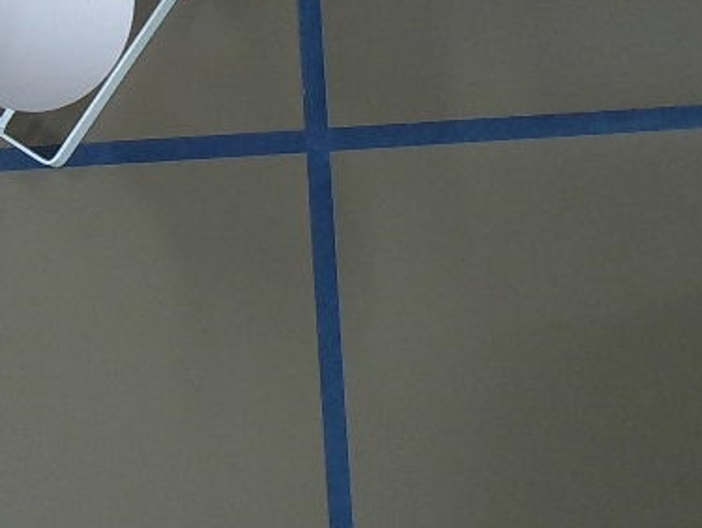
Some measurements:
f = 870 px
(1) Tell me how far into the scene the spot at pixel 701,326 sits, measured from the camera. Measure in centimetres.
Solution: 38.1cm from the camera.
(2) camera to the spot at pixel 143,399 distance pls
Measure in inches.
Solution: Estimated at 14.2in.
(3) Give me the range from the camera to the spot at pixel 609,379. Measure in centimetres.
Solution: The spot at pixel 609,379 sits about 37.8cm away.
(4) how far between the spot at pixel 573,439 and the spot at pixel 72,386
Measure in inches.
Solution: Somewhere around 8.3in.
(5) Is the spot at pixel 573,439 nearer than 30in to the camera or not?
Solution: yes
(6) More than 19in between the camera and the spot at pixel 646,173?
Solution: no
